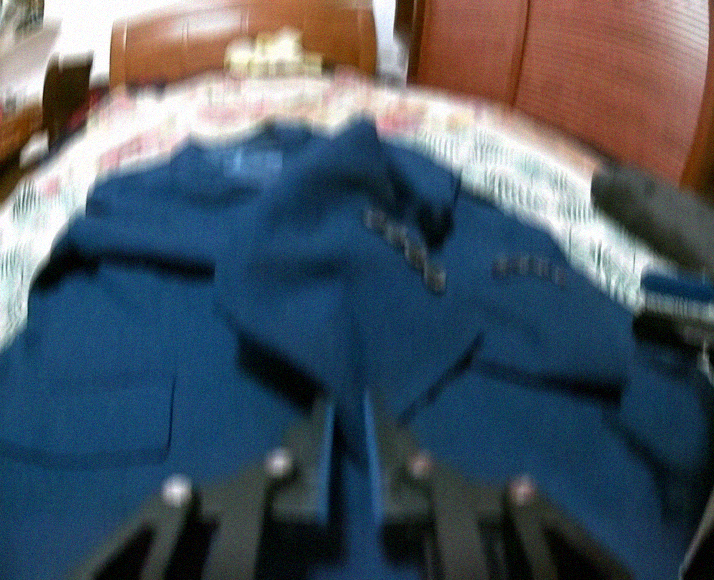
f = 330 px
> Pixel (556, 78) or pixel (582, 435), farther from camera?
pixel (556, 78)
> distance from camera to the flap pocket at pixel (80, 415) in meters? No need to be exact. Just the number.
0.11
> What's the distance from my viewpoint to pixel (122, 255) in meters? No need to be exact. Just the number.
0.20
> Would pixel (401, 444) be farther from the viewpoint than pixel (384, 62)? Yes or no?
no
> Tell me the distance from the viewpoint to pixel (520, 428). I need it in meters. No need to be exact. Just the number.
0.13
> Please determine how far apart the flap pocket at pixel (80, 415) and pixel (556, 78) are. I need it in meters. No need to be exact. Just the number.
1.16
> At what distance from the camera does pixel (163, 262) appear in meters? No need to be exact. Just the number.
0.20
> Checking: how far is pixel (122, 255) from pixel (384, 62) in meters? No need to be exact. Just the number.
1.84
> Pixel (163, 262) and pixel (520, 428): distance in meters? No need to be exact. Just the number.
0.23
